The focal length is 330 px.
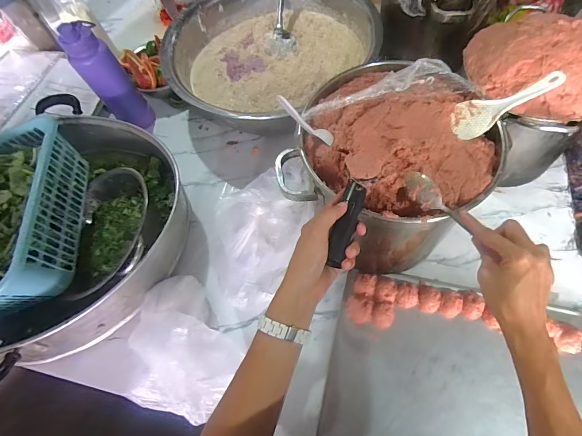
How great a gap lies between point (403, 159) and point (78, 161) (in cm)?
68.5

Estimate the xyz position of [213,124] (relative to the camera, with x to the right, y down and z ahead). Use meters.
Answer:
(-0.213, -0.264, 0.927)

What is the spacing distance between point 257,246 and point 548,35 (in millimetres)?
641

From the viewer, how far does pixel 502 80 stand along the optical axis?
551mm

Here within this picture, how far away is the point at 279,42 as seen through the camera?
86.9 centimetres

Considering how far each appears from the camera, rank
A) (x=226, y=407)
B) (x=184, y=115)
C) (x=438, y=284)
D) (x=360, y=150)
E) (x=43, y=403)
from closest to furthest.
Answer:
(x=226, y=407) → (x=360, y=150) → (x=438, y=284) → (x=184, y=115) → (x=43, y=403)

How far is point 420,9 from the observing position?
70.5cm

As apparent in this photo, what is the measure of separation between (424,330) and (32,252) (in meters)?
0.71

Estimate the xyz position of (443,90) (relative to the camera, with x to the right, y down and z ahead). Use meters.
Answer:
(0.250, -0.208, 0.508)

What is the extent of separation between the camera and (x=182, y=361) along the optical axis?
0.53 m

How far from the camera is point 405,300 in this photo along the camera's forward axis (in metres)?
0.65

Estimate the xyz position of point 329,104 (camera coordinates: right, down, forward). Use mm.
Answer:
(63, -183, 512)

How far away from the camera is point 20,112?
37.44 inches

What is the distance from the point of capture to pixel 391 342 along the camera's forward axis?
25.13 inches

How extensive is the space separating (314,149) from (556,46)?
0.46m

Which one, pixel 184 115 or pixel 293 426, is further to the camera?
pixel 184 115

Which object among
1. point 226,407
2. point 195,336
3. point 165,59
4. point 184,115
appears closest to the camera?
point 226,407

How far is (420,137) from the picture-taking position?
46.9 cm

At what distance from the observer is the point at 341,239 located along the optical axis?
0.39m

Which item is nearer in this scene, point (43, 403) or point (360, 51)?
point (360, 51)

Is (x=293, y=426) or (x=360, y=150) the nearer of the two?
(x=360, y=150)

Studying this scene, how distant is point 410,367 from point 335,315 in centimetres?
16.3

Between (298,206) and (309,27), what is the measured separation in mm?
591
